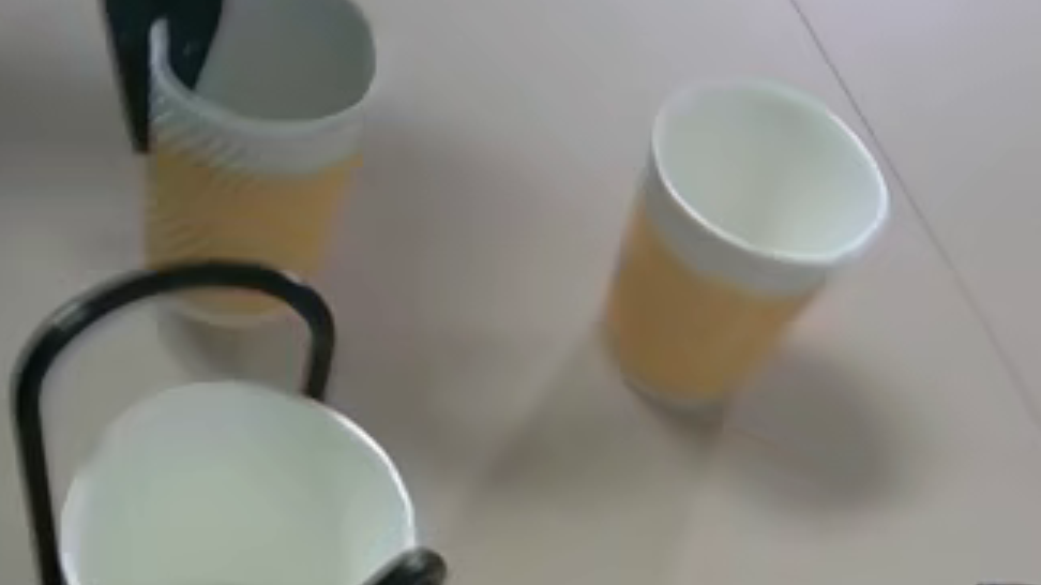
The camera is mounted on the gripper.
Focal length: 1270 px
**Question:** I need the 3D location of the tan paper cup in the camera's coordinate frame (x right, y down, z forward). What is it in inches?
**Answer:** (4.6, -3.5, 16.0)

